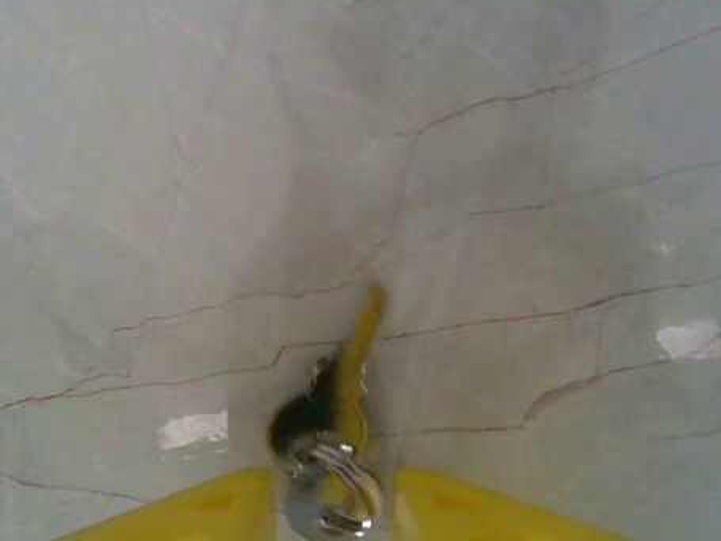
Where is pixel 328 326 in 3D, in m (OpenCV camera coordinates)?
(-0.004, 0.007, 0.084)

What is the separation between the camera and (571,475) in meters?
0.087

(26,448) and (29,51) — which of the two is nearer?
(29,51)

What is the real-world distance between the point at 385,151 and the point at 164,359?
0.045 metres

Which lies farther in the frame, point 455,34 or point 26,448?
point 26,448

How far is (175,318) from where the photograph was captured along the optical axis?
87 mm

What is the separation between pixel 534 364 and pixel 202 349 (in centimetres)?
4.6

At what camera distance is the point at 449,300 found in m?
0.080

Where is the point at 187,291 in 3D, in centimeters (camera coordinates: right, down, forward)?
(-2.4, 0.3, 8.5)

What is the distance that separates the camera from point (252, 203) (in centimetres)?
7.9

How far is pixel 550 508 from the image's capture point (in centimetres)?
9.0

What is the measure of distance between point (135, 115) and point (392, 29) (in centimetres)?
3.4

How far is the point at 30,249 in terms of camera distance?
0.086 m

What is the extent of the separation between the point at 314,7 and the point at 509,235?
0.114 ft

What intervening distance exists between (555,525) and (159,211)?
0.203ft

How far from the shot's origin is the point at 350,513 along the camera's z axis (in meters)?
0.092

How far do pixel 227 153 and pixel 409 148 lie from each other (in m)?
0.023

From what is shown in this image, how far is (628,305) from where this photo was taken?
3.02 inches

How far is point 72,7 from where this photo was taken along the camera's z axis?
0.238 feet

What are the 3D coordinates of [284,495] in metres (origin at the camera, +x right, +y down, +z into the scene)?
(-0.012, 0.035, 0.095)

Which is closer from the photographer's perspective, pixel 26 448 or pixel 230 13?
pixel 230 13
